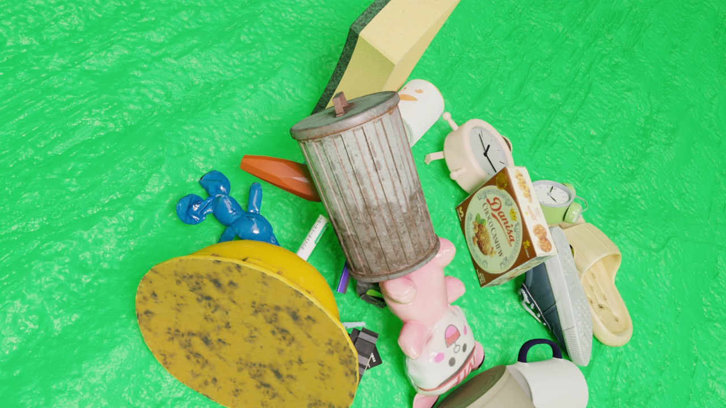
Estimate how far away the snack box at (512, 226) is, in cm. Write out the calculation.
Edges: (486, 181), (522, 274)
True span across the view ≈ 15.2 cm
Apparent span = √((522 - 486)² + (274 - 181)²) = 100 px
Focal length ≈ 520 px
Distance from the camera = focal length × true span / apparent span = 520 × 15.2 / 100 = 79.0 cm
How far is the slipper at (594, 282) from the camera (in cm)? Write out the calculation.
Edges: (582, 218), (622, 345)
True span across the view ≈ 22.7 cm
Apparent span = √((622 - 582)² + (345 - 218)²) = 133 px
Distance from the camera = focal length × true span / apparent span = 520 × 22.7 / 133 = 88.8 cm
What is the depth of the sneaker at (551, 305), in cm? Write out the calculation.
Edges: (549, 227), (590, 356)
True span across the view ≈ 21.2 cm
Apparent span = √((590 - 549)² + (356 - 227)²) = 135 px
Distance from the camera = focal length × true span / apparent span = 520 × 21.2 / 135 = 81.7 cm
